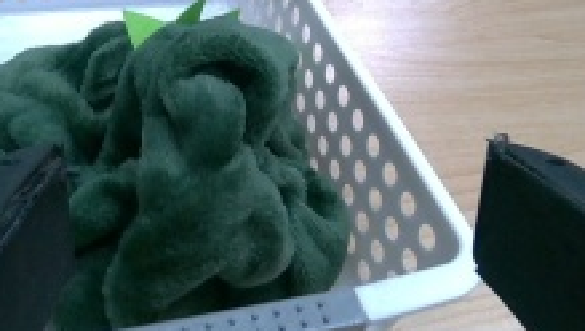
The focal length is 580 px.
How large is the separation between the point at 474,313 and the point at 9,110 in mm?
214

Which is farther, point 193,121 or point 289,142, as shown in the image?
point 289,142

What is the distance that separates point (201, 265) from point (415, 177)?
8.0 centimetres

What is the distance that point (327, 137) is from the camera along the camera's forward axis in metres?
0.259

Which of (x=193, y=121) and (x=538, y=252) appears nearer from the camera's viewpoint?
(x=538, y=252)

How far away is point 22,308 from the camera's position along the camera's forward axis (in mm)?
76

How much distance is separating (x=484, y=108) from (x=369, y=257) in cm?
16.1

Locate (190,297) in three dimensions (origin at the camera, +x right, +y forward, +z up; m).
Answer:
(-0.034, 0.191, -0.044)

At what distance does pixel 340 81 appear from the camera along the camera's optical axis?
243 millimetres

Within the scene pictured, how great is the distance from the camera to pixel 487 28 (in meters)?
0.415

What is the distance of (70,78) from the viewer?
0.815 ft

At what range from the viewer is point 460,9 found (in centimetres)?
42.4

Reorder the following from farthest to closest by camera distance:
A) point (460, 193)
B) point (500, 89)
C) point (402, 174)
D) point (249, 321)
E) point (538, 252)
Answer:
point (500, 89)
point (460, 193)
point (402, 174)
point (249, 321)
point (538, 252)

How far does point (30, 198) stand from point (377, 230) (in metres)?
0.168

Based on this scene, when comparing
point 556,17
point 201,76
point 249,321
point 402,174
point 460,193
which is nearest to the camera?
point 249,321

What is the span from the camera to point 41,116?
0.726ft

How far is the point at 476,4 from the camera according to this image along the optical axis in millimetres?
434

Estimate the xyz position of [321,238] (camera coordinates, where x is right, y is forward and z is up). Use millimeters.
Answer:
(10, 223, -27)

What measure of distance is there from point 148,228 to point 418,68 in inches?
9.78

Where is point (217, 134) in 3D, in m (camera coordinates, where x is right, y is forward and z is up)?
(-0.022, 0.170, 0.009)

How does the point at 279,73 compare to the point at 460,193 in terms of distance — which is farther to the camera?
the point at 460,193

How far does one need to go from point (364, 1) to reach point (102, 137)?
0.245 metres

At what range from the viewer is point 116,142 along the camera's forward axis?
218 millimetres
